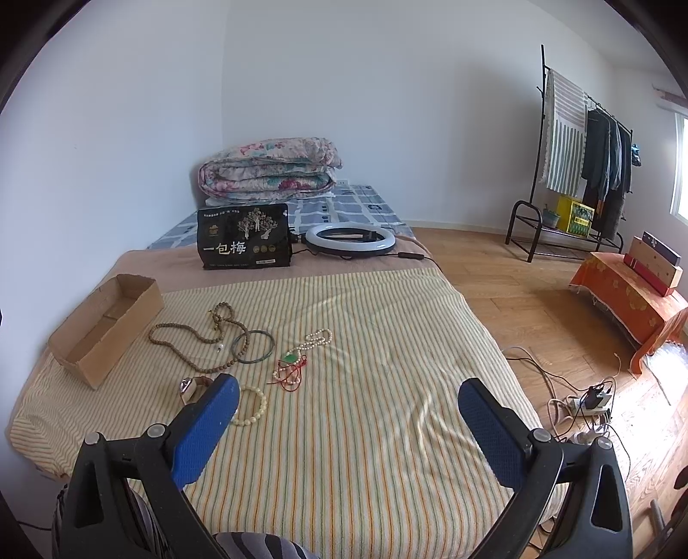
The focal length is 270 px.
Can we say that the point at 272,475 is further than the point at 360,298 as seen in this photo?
No

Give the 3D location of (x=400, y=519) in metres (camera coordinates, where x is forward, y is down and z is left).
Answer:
(0.191, 0.218, -0.053)

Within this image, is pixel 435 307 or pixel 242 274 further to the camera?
pixel 242 274

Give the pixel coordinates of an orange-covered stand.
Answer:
(632, 301)

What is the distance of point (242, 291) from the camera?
0.515m

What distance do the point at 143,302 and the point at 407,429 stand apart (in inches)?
19.27

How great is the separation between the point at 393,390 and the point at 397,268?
13.89 inches

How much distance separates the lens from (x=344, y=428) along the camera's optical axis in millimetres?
284

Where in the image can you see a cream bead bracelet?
(252,406)

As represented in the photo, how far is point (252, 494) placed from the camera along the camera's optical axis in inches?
8.09

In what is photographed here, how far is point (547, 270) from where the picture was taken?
1.428 m

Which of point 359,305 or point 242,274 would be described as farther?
point 242,274

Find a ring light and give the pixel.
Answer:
(350, 238)

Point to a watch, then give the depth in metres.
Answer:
(191, 384), 0.301 metres

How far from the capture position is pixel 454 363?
372mm

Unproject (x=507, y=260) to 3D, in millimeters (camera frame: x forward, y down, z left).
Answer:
(1498, -257, -1055)

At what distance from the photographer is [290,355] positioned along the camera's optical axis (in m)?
0.378

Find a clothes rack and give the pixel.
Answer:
(537, 223)

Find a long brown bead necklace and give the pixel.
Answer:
(193, 340)

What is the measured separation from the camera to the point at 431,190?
1.738 m

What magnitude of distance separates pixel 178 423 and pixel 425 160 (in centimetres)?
194.2

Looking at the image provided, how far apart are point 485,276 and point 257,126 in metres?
1.663

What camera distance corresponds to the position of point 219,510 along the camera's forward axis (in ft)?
0.596
